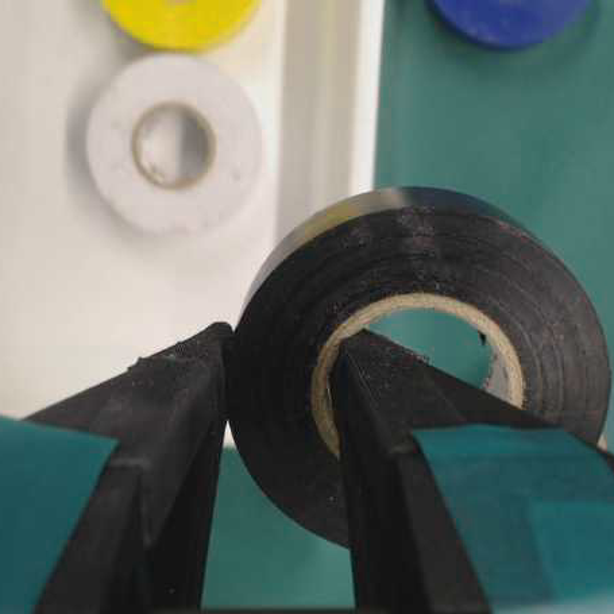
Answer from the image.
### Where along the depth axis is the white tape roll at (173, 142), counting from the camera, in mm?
389 mm or so.

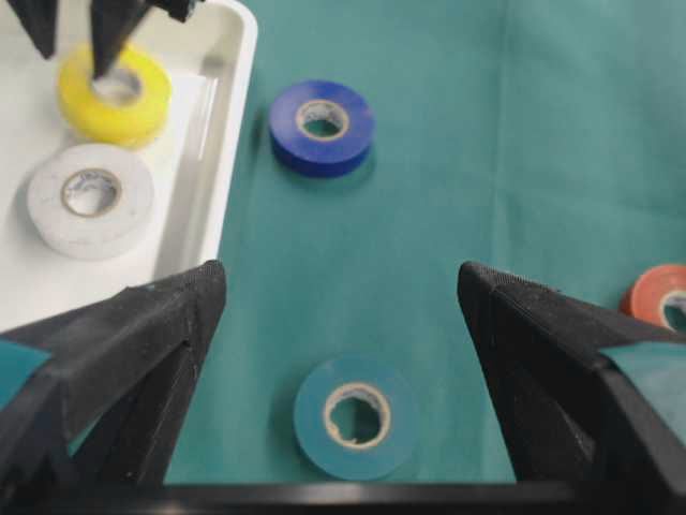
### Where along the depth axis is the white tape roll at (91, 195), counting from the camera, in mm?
446 mm or so.

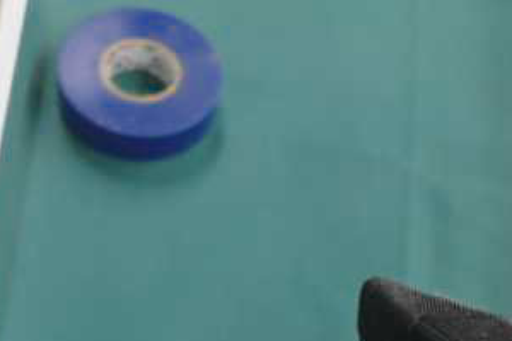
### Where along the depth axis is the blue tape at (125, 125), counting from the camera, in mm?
475 mm or so.

